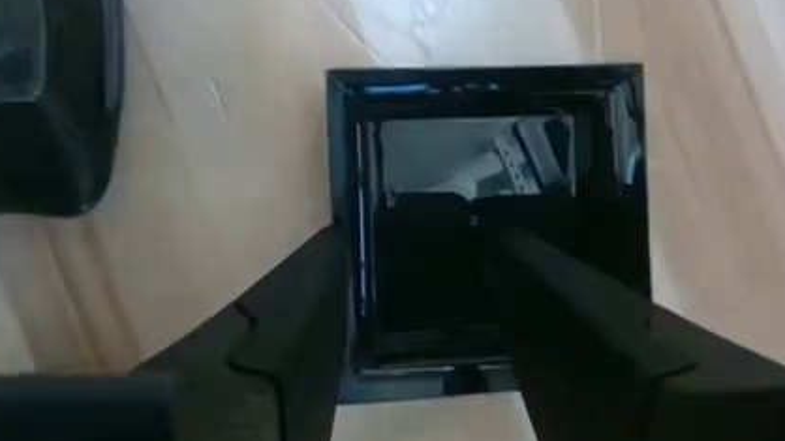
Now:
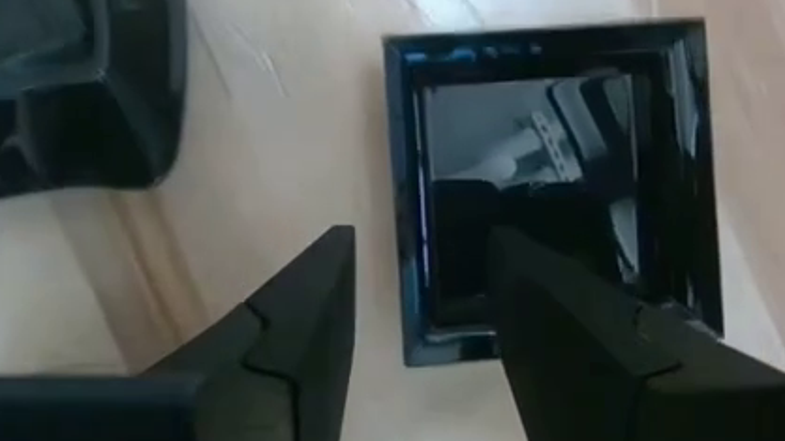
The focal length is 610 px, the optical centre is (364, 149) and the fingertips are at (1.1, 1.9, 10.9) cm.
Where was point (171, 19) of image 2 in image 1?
[108, 39]
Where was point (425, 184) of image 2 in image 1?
[365, 218]
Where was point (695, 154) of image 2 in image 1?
[632, 189]
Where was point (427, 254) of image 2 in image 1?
[363, 288]
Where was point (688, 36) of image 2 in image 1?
[627, 79]
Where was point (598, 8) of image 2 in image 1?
[542, 48]
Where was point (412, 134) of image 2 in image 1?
[353, 168]
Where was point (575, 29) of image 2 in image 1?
[520, 68]
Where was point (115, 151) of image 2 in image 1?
[46, 175]
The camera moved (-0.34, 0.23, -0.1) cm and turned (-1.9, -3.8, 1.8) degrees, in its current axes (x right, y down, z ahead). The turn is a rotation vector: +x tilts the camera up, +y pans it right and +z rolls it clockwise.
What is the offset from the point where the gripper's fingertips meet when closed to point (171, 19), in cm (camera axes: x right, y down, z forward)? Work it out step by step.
Match in image 1: (108, 39)
Lens distortion: small
Corrected for the turn = (108, 39) rotated by (1.9, 3.8, -1.8) degrees = (149, 28)
Parallax in x = 149 - 171 = -22 px
Pixels from centre = 149 - 364 = -215 px
Depth = (focal length · move right - pixels from centre · move ahead) / parallax = (610 · (-0.34) - (-215) · (-0.1)) / (-22) = (-207.4 - 21.5) / (-22) = -228.9 / (-22) = 10.4 cm
Right of the camera = (x - centre x) · depth / focal length = (171 - 364) · 10.4 / 610 = -3.3 cm
Down from the camera = (y - centre y) · depth / focal length = (19 - 149) · 10.4 / 610 = -2.2 cm
Offset = (right, down, depth) - fingertips = (-3.3, -2.2, 10.4) - (1.1, 1.9, 10.9) = (-4.4, -4.1, -0.5) cm
Between the fingers? no
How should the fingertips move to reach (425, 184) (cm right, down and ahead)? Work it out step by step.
Match in image 1: (365, 218)
Lens distortion: small
Corrected for the turn = (365, 218) rotated by (1.9, 3.8, -1.8) degrees = (407, 197)
Parallax in x = 407 - 425 = -18 px
Pixels from centre = 407 - 364 = 43 px
Depth = (focal length · move right - pixels from centre · move ahead) / parallax = (610 · (-0.34) - 43 · (-0.1)) / (-18) = (-207.4 - (-4.3)) / (-18) = -203.1 / (-18) = 11.3 cm
Right of the camera = (x - centre x) · depth / focal length = (425 - 364) · 11.3 / 610 = 1.1 cm
Down from the camera = (y - centre y) · depth / focal length = (184 - 149) · 11.3 / 610 = 0.6 cm
Offset = (right, down, depth) - fingertips = (1.1, 0.6, 11.3) - (1.1, 1.9, 10.9) = (0.0, -1.3, 0.4) cm
Between the fingers? maybe
